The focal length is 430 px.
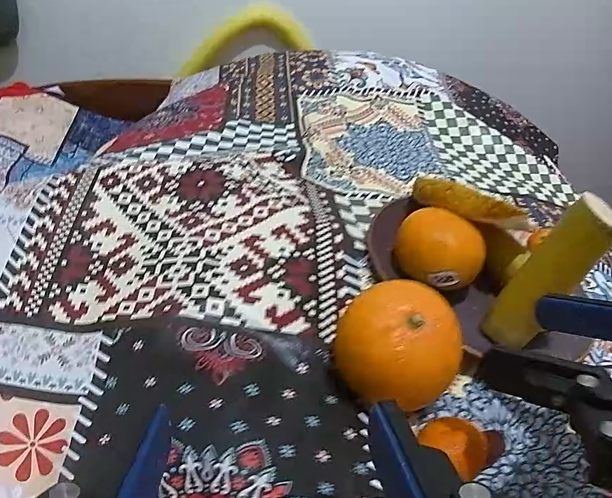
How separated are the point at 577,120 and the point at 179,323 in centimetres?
198.4

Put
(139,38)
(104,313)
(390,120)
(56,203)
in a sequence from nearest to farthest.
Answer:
(104,313)
(56,203)
(390,120)
(139,38)

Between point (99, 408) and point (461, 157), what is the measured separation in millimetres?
490

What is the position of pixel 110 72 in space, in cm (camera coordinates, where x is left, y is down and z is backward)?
(68.0, -65.4, -134.3)

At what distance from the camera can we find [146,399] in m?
0.185

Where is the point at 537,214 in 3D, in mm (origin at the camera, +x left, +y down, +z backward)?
(-264, -45, -441)

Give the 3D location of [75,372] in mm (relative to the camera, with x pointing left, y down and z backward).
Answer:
(124, 64, -201)

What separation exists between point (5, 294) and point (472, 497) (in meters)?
0.272

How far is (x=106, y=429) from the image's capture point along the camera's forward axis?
17.0 centimetres

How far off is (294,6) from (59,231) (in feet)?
4.271

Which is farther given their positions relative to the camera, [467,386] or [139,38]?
[139,38]

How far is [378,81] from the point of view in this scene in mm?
592

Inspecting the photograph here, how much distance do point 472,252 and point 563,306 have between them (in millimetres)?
92

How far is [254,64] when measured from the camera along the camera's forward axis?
0.673m

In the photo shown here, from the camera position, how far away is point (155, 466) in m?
0.090

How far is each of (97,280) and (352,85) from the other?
470 millimetres

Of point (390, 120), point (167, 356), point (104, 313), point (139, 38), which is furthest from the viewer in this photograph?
point (139, 38)

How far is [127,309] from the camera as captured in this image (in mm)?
227

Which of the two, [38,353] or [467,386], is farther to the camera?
[467,386]

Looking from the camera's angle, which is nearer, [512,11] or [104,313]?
[104,313]

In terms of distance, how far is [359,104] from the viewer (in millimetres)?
568

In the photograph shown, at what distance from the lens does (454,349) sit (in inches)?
7.89

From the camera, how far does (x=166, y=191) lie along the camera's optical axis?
311 millimetres
